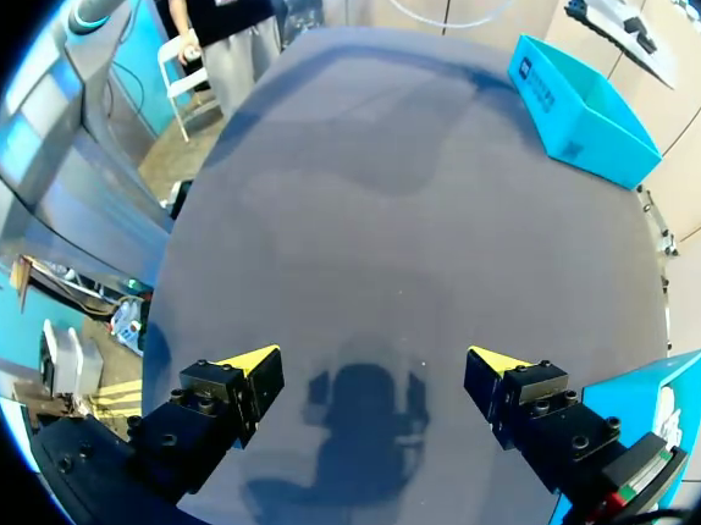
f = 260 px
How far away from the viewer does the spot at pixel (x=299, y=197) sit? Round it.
35 centimeters.
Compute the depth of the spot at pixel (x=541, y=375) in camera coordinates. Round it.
6 centimeters.
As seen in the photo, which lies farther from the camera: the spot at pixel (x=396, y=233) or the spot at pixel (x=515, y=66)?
The spot at pixel (x=515, y=66).
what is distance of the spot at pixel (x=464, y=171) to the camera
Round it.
34 centimeters.
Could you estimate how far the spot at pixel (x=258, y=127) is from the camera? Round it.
41 centimeters.
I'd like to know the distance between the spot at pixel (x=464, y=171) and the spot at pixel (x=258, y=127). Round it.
37 centimeters.
